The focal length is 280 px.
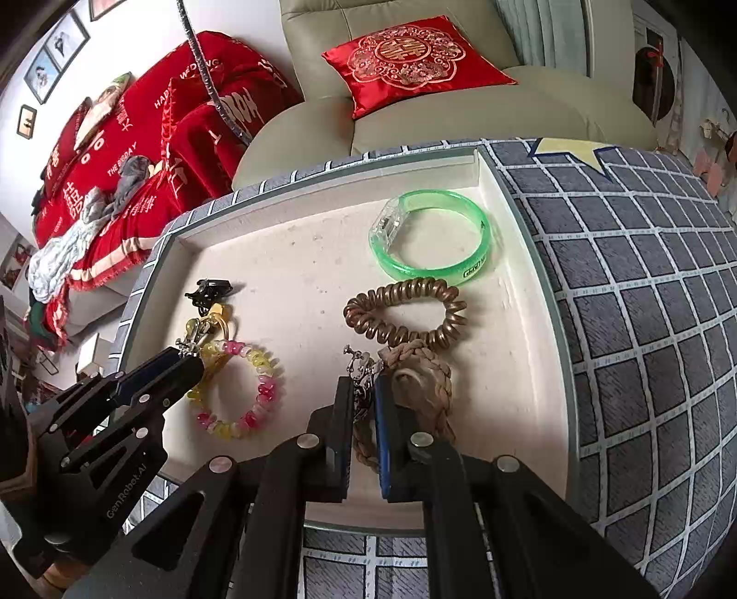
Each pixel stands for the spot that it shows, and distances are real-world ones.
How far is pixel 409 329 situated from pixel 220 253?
19.0cm

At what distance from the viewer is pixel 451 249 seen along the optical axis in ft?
0.54

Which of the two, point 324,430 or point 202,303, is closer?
point 324,430

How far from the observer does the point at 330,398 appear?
0.14 m

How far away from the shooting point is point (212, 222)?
226mm

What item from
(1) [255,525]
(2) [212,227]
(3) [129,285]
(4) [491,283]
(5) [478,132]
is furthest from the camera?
(3) [129,285]

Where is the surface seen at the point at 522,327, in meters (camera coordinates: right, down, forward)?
(0.084, 0.007, 0.130)

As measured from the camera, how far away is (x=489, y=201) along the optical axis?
164 mm

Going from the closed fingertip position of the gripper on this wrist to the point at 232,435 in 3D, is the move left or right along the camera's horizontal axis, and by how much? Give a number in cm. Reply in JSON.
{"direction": "left", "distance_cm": 7.7}

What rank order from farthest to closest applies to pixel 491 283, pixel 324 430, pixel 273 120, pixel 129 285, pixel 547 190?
1. pixel 129 285
2. pixel 273 120
3. pixel 547 190
4. pixel 491 283
5. pixel 324 430

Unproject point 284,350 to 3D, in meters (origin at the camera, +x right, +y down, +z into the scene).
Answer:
(-0.045, 0.021, 0.163)

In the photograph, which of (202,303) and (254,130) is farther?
(254,130)

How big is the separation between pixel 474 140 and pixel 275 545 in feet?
1.00

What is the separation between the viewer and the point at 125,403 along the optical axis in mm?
121

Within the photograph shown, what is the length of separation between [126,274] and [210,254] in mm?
1073

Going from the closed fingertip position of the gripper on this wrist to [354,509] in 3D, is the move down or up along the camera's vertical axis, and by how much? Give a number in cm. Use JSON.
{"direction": "down", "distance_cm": 5.6}

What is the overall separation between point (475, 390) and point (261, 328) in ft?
0.43

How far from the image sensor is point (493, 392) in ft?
0.40

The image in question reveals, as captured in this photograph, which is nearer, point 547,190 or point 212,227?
point 547,190

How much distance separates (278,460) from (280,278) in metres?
0.15

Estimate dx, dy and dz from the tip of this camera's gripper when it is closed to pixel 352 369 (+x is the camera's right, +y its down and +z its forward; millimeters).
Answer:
(-5, -9, 14)

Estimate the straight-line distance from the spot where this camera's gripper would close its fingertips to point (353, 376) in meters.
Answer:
0.01

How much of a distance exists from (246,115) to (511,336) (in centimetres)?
100.6

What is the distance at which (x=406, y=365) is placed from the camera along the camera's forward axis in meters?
0.13

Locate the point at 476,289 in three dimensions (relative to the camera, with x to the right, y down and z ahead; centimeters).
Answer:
(6.4, -1.4, 14.7)

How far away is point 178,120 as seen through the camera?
575 millimetres

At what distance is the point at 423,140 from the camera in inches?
15.88
